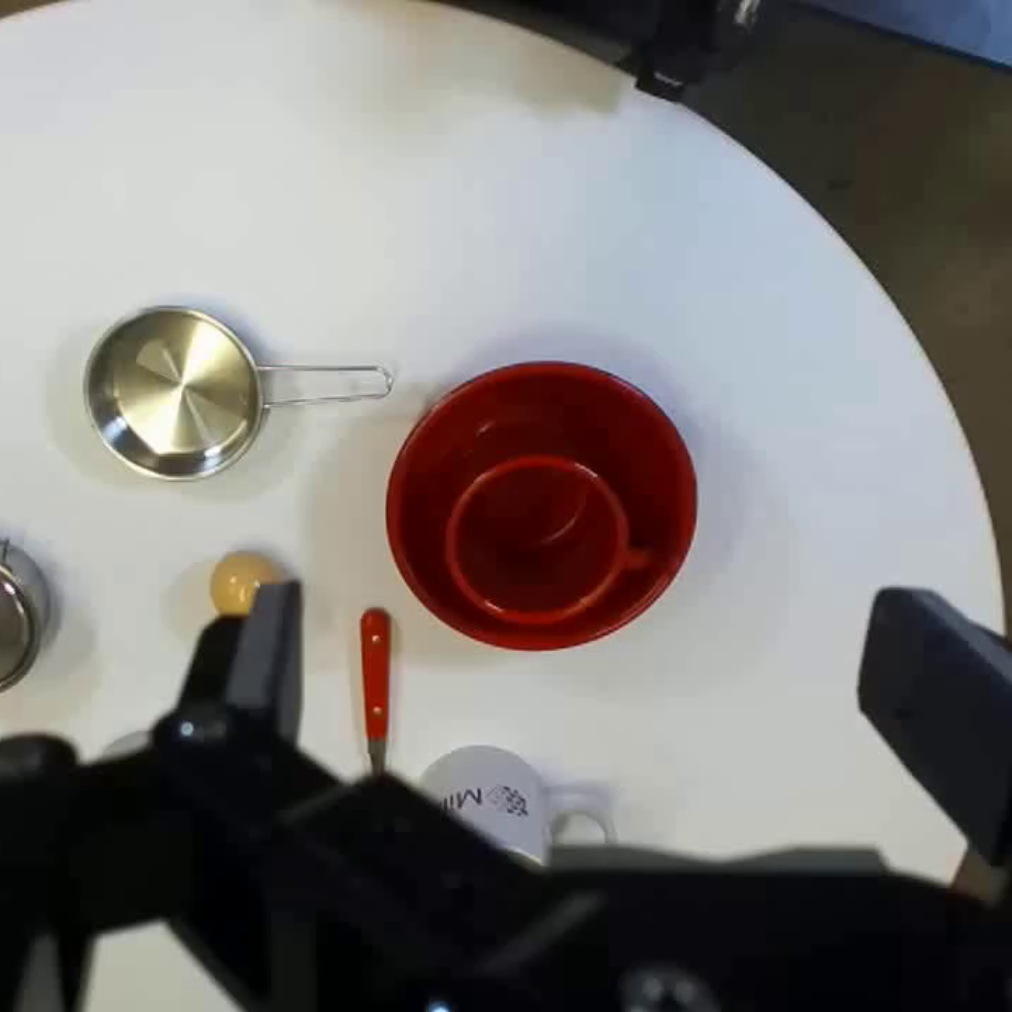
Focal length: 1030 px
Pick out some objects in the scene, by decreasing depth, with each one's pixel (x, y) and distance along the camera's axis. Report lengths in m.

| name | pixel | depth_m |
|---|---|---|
| red handled knife | [374, 624] | 0.615 |
| white mug | [492, 790] | 0.610 |
| red cup | [540, 540] | 0.590 |
| yellow ball | [236, 579] | 0.586 |
| small metal frying pan | [173, 392] | 0.571 |
| red bowl | [595, 418] | 0.543 |

